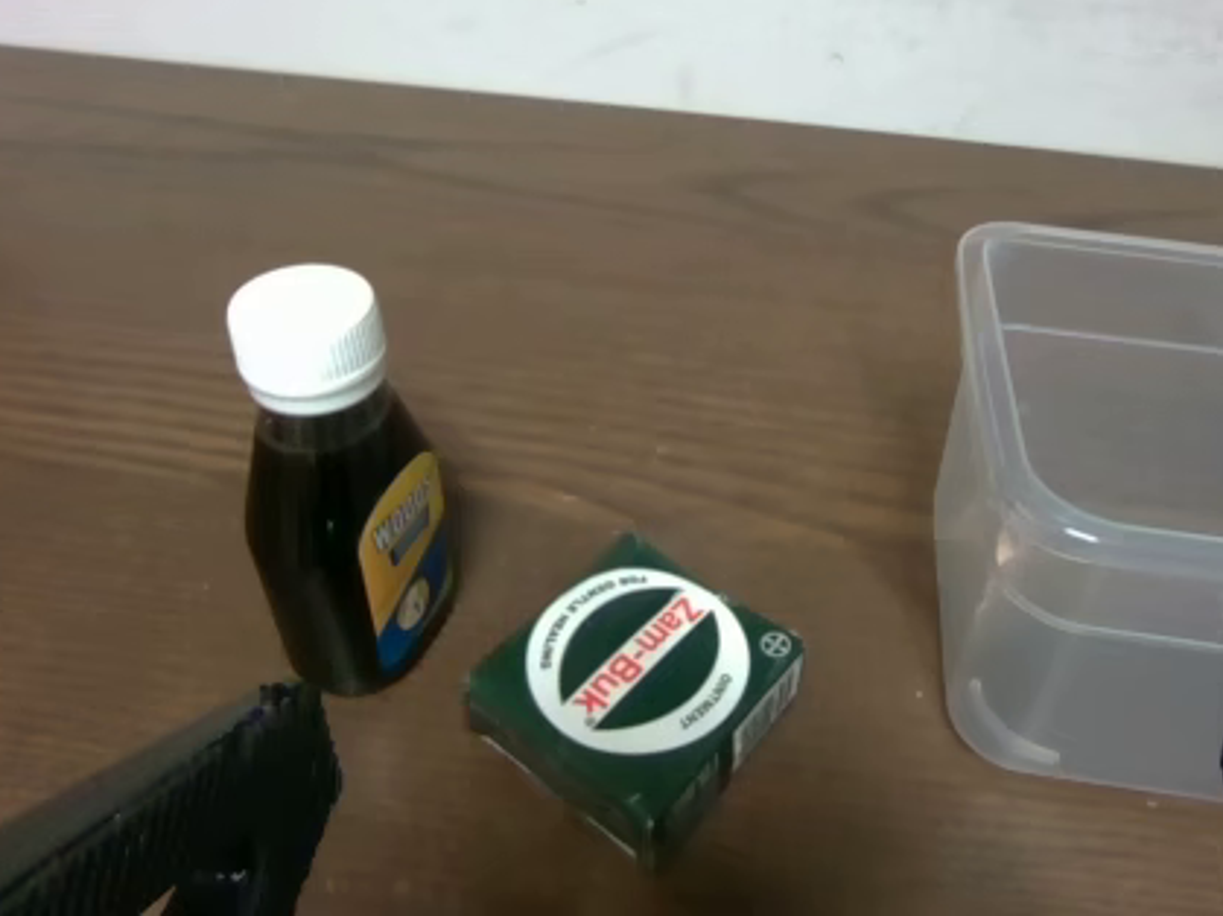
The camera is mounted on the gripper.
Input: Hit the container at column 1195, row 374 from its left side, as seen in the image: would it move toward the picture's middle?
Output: no
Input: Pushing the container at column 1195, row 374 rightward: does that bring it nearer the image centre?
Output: no
